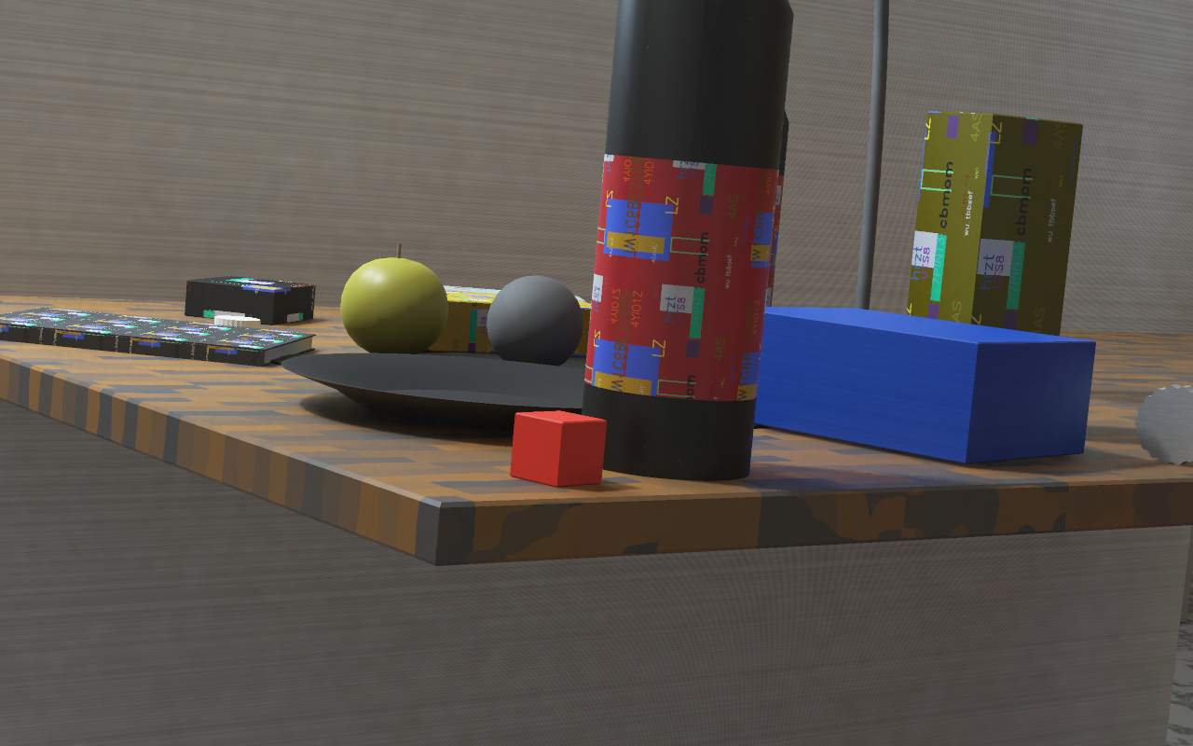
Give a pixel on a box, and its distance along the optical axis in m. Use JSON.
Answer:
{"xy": [250, 299], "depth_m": 1.666}

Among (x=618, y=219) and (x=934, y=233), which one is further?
(x=934, y=233)

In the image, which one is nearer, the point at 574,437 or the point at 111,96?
the point at 574,437

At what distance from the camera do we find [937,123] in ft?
4.534

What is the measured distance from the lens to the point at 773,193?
105.5 cm

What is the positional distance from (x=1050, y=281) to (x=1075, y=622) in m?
1.295

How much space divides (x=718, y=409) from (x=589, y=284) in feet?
3.392

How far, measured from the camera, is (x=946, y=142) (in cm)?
137.3

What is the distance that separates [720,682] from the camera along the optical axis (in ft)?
7.365

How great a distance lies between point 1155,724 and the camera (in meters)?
2.705

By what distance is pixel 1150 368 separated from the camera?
2.023 meters

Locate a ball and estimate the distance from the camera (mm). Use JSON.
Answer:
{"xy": [535, 322], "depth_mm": 1431}

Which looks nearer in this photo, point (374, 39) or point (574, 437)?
point (574, 437)

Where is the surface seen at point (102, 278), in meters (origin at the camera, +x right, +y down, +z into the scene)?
(-0.411, -0.079, 1.765)

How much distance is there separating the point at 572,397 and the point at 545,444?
0.289m

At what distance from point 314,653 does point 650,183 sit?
3.319 feet

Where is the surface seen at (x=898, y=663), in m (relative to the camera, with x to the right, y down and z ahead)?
(0.343, 0.329, 2.405)

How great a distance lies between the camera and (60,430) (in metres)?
1.761

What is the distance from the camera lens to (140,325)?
1453 mm
